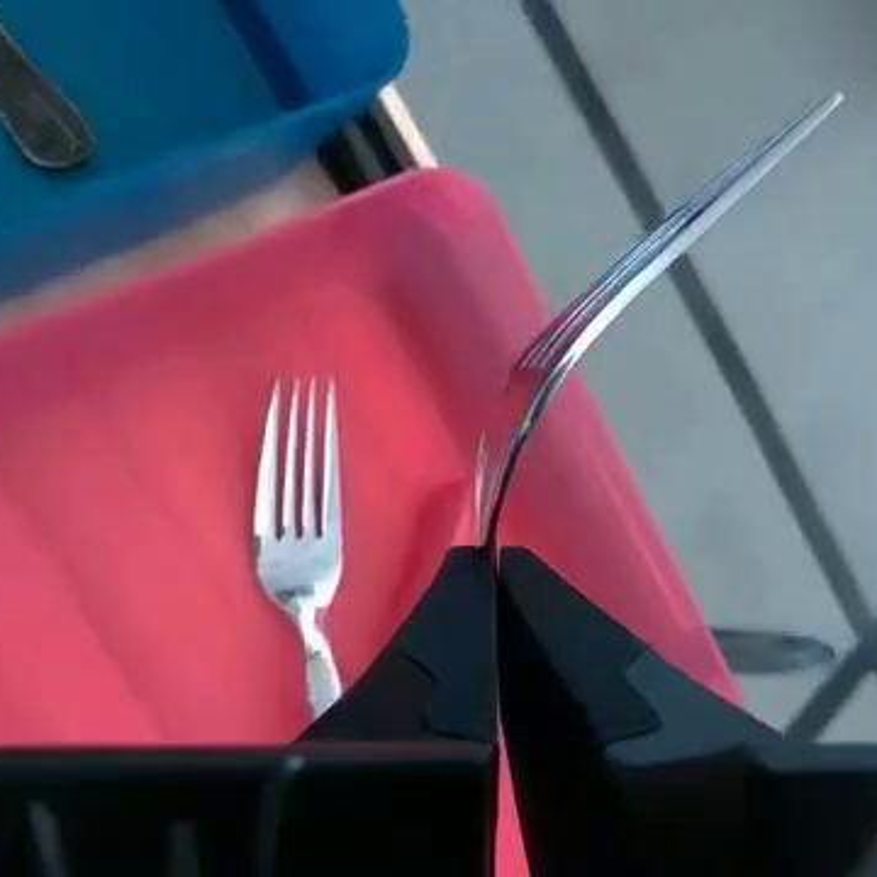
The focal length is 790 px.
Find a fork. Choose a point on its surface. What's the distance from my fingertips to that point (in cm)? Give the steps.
Where the fingertips would meet: pixel (503, 577), depth: about 10.9 cm
Fork: pixel (298, 524), depth: about 22.9 cm
Ahead = object depth - fingertip depth = 22.9 - 10.9 = 12.0 cm
Right of the fingertips: about -4.8 cm
Down from the fingertips: about 0.5 cm
Distance = sqrt(ahead^2 + right^2 + down^2) = sqrt(12.0^2 + (-4.8)^2 + 0.5^2) = 12.9 cm
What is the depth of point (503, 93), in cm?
136.6
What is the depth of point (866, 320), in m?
1.722
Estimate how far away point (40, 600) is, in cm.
20.2
